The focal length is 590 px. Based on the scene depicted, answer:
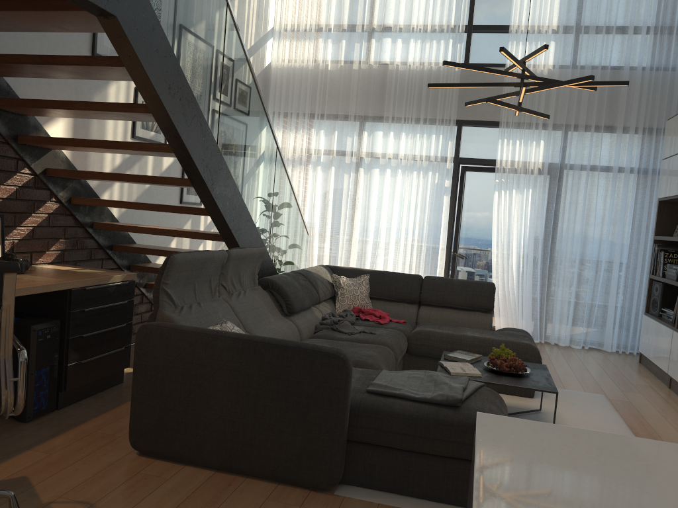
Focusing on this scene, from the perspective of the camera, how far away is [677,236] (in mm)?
5828

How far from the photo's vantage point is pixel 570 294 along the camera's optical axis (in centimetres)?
651

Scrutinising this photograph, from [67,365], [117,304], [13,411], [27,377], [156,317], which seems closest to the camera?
[13,411]

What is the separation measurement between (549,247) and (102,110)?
5010 mm

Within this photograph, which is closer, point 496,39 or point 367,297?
point 367,297

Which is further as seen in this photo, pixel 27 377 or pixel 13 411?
pixel 27 377

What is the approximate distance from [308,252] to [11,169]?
4.01 meters

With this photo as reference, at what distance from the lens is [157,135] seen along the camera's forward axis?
503 centimetres

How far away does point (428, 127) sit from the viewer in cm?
680

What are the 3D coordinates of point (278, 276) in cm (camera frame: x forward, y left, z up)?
(431, 44, -17)

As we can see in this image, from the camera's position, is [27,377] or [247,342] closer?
[247,342]

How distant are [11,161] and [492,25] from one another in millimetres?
5401

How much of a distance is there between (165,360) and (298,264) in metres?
2.79

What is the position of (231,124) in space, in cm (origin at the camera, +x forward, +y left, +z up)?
(380, 70, 84)

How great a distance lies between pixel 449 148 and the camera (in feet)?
22.1

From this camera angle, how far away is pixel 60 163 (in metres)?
3.94

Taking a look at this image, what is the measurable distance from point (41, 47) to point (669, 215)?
5.74 m

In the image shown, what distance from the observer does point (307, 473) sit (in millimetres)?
2613

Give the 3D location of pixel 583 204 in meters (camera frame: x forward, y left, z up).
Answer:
(6.44, -2.68, 0.54)

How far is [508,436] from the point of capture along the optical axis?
1117 millimetres

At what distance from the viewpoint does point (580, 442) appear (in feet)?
3.67

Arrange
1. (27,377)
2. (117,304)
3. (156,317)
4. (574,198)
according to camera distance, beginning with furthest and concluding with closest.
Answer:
(574,198) > (117,304) > (27,377) > (156,317)

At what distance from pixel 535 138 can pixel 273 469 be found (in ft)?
16.8
